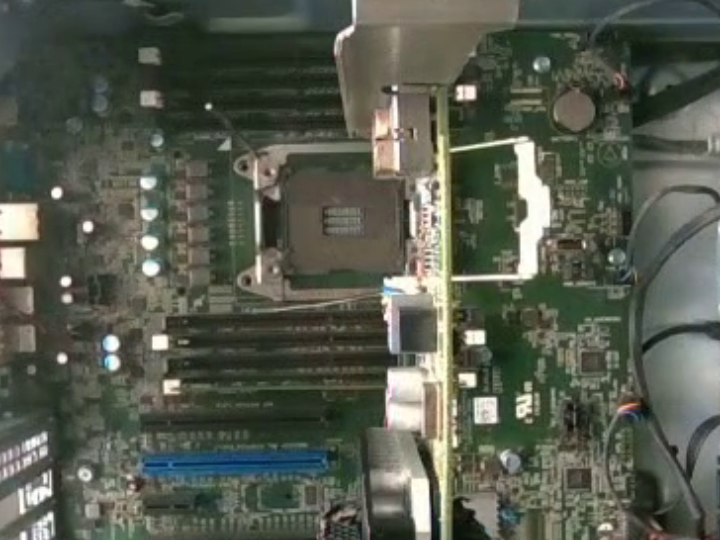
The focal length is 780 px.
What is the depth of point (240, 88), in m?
0.375
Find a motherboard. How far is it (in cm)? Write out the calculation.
Location: (224, 262)
Endpoints: (17, 338), (625, 302)
Apparent span = √((625 - 17)² + (338 - 302)²) = 609 px
Physical span ≈ 29.3 cm
Distance from the camera = focal length · physical span / apparent span = 780 · 29.3 / 609 = 37.5 cm
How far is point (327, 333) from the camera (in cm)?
38.0
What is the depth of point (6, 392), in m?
0.359
